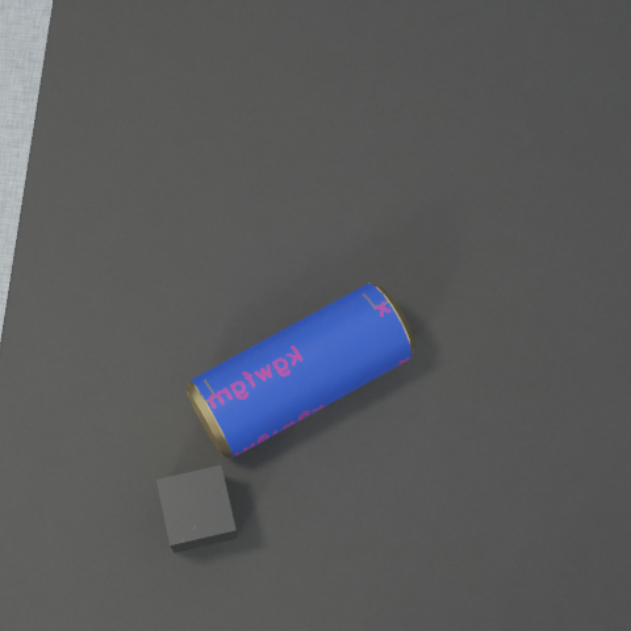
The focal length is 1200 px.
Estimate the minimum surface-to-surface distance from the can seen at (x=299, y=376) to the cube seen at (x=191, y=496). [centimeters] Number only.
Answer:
0.8
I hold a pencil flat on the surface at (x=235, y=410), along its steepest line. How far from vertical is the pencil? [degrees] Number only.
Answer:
72
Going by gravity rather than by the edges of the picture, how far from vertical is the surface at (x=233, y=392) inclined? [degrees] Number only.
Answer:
85
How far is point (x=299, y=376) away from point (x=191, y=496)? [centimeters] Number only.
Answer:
9.4
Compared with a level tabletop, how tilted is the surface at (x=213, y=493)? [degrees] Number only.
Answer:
0
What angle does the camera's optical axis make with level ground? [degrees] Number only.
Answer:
72
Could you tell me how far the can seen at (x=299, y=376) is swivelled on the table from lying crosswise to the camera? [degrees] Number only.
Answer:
30
